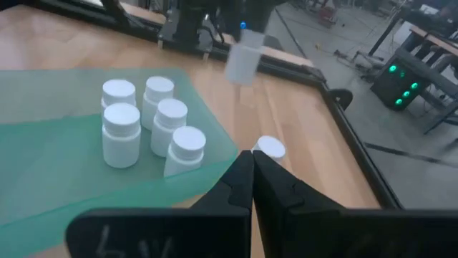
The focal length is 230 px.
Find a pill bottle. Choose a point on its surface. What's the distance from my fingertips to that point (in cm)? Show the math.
Where the fingertips would meet: pixel (250, 169), depth ≈ 10.9 cm
Pill bottle: pixel (159, 85), depth ≈ 30.4 cm
Ahead = object depth − fingertip depth = 30.4 − 10.9 = 19.5 cm
Right of the fingertips ≈ -9.9 cm
Down from the fingertips ≈ -7.6 cm
Distance = √(ahead² + right² + down²) = √(19.5² + (-9.9)² + (-7.6)²) = 23.2 cm
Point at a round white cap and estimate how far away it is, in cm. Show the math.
Position in the image: (188, 138)
Edges: (172, 138), (203, 147)
Span in the image = √((203 − 172)² + (147 − 138)²) = 32 px
Real span ≈ 3.4 cm
Distance from the camera = focal length × real span / span in the image = 230 × 3.4 / 32 = 24.4 cm
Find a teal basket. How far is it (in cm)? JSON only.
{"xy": [59, 182], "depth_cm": 24.6}
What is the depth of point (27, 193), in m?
0.228
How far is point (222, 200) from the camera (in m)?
0.065
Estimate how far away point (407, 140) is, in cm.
260.1
